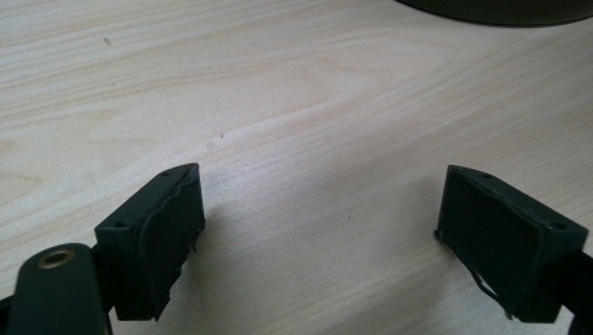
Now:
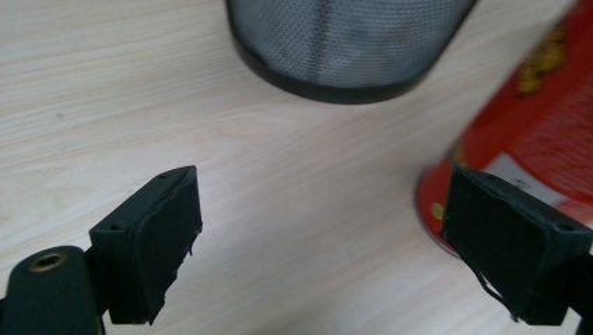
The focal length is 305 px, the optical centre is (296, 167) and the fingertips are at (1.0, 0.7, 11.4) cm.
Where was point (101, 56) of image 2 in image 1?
out of view
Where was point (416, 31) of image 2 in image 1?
out of view
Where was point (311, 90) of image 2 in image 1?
[456, 7]
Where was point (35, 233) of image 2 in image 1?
[79, 204]
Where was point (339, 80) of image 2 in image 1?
out of view
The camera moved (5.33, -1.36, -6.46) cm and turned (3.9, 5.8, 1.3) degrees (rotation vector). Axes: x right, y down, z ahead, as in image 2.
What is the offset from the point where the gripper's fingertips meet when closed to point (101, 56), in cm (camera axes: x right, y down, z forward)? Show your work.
In image 1: out of view, so can't triangulate
Depth ≈ 23.5 cm
Right of the camera ≈ -15.2 cm
Down from the camera ≈ -8.7 cm
Offset = (right, down, depth) - fingertips = (-15.2, -8.7, 23.5) - (1.0, 0.7, 11.4) = (-16.2, -9.4, 12.1) cm
Is that point where the fingertips would close? no
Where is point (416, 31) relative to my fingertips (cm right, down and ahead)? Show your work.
In image 1: out of view, so can't triangulate
Depth ≈ 18.1 cm
Right of the camera ≈ 7.2 cm
Down from the camera ≈ -8.2 cm
Offset = (right, down, depth) - fingertips = (7.2, -8.2, 18.1) - (1.0, 0.7, 11.4) = (6.2, -8.9, 6.7) cm
Is that point where the fingertips would close? no
